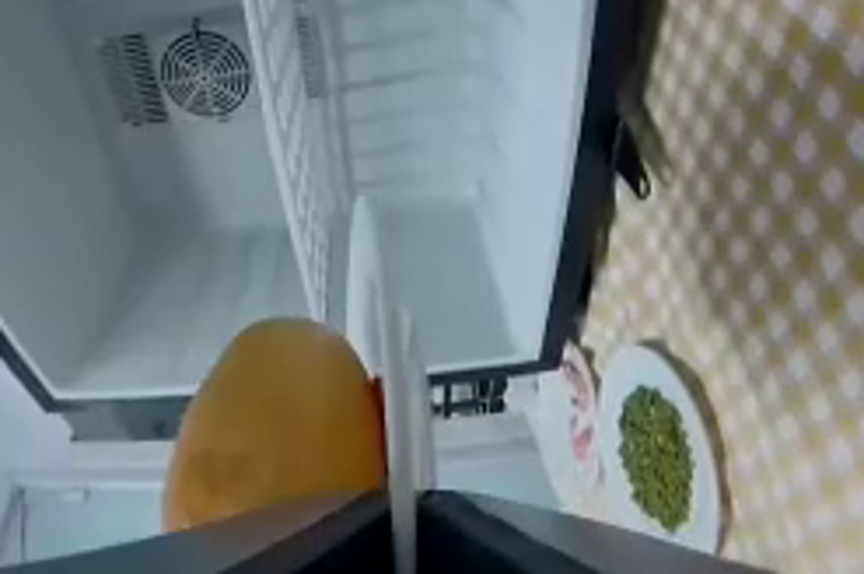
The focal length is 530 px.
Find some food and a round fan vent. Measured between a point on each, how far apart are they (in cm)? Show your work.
Food: at (652, 435), depth ~ 31.4 cm
Round fan vent: at (208, 75), depth ~ 45.2 cm
Difference across the image ~ 43.9 cm
Depth difference = 45.2 - 31.4 = 13.8 cm
Straight-line distance = sqrt(difference across the image**2 + depth difference**2) = sqrt(43.9**2 + 13.8**2) = 46.0 cm
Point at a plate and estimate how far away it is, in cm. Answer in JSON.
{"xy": [634, 365], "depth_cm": 33.3}
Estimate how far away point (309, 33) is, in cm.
45.0
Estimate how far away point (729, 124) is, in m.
0.228
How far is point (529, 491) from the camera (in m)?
1.645
